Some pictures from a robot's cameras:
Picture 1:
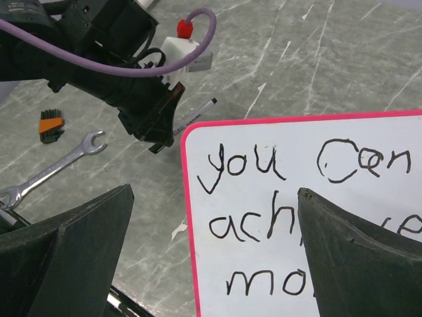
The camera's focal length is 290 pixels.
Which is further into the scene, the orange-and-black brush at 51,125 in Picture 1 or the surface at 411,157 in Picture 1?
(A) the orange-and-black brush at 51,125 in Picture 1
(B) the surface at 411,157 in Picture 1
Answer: A
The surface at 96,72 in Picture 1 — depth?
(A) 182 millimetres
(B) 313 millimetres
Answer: B
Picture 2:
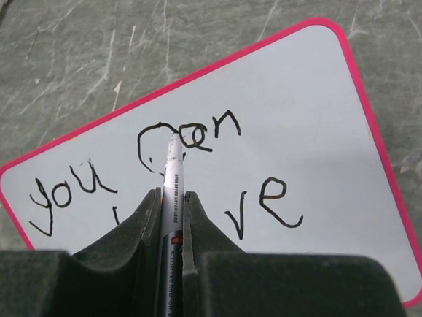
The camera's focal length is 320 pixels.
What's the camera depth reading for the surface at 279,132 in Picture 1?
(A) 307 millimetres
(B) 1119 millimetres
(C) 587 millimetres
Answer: A
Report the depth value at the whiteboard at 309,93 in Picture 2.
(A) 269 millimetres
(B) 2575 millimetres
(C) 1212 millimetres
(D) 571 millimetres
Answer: A
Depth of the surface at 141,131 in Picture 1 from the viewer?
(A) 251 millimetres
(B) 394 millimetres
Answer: B
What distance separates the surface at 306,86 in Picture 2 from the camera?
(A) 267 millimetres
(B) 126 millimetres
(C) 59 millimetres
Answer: A
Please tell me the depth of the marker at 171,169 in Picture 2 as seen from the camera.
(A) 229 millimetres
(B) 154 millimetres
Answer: B
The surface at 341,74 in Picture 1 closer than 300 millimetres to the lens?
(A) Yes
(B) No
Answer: B
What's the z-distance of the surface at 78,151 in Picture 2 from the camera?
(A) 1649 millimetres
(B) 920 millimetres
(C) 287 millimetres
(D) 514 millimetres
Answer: C
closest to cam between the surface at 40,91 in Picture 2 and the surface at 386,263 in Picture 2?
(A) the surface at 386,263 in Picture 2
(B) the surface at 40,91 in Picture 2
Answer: A
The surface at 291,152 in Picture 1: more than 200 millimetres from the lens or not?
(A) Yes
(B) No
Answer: A
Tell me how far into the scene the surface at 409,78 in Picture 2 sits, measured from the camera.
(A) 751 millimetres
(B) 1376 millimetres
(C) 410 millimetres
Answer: C
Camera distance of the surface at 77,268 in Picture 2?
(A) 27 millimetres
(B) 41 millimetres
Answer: B
